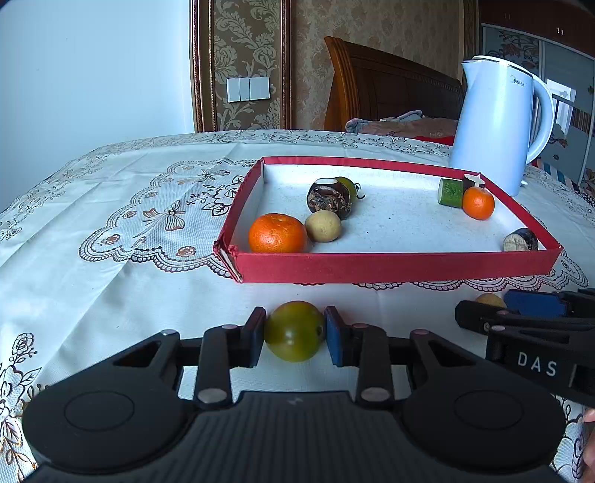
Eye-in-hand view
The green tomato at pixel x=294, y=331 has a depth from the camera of 13.3cm.
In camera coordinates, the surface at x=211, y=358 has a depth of 7.8cm.
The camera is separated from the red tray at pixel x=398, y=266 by 19.0cm.
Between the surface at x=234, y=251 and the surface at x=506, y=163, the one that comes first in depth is the surface at x=234, y=251.
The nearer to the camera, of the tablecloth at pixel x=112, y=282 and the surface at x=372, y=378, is the surface at x=372, y=378.
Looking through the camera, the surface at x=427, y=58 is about 158.0cm away.
